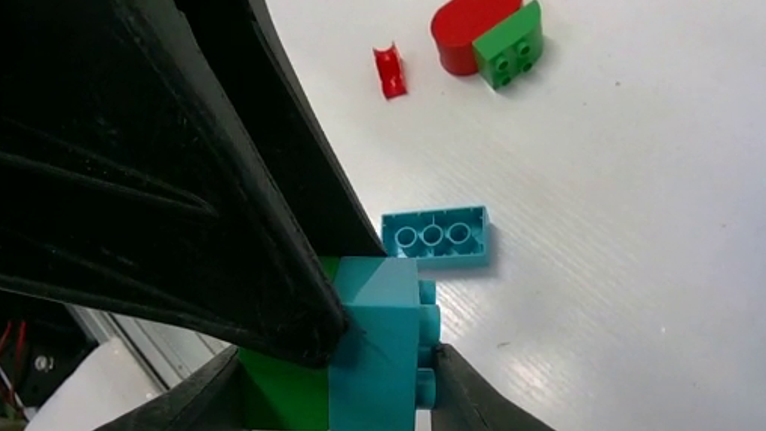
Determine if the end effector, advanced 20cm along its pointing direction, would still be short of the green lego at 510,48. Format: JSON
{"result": true}

